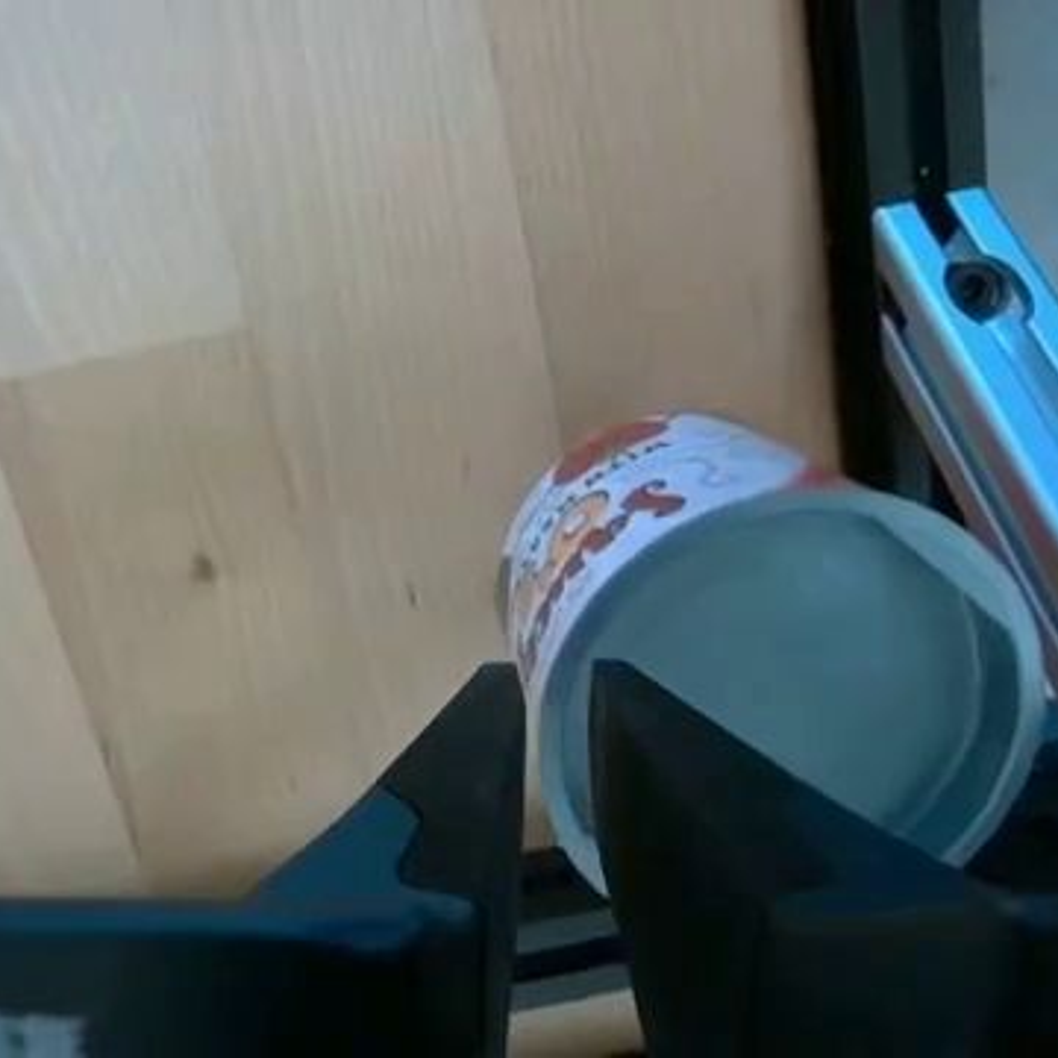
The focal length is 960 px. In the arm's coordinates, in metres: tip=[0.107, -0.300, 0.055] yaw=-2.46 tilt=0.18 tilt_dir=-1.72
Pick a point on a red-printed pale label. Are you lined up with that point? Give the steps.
Red-printed pale label: at (606, 530)
Where the gripper would land: (466, 567)
Gap right in the picture ≈ 0.012 m
Gap up in the picture ≈ 0.017 m
Picture right, in the arm's axes = (cos(yaw), sin(yaw)) = (cos(-2.46), sin(-2.46)) = (-0.777, -0.630)
Picture up, in the arm's axes = (-sin(yaw), cos(yaw)) = (0.630, -0.777)
Move = gap right · picture right + gap up · picture up = 0.012 · (-0.777, -0.630) + 0.017 · (0.630, -0.777) = (0.001, -0.021) m
Goal = tip + move = (0.107, -0.300) + (0.001, -0.021) = (0.108, -0.321) m
Distance to move = √(0.001² + (-0.021)²) = 0.021 m
Lined up (within 0.02 m)? 0.021 ≥ 0.02, so no
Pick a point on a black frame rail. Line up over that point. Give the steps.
Black frame rail: at (862, 324)
Where the gripper would land: (466, 567)
Gap right in the picture ≈ 0.067 m
Gap up in the picture ≈ 0.042 m
Picture right, in the arm's axes = (cos(yaw), sin(yaw)) = (cos(-2.46), sin(-2.46)) = (-0.777, -0.630)
Picture up, in the arm's axes = (-sin(yaw), cos(yaw)) = (0.630, -0.777)
Move = gap right · picture right + gap up · picture up = 0.067 · (-0.777, -0.630) + 0.042 · (0.630, -0.777) = (-0.026, -0.075) m
Goal = tip + move = (0.107, -0.300) + (-0.026, -0.075) = (0.081, -0.375) m
Distance to move = √((-0.026)² + (-0.075)²) = 0.079 m
Lined up to begin with (within 0.02 m)? 0.079 ≥ 0.02, so no
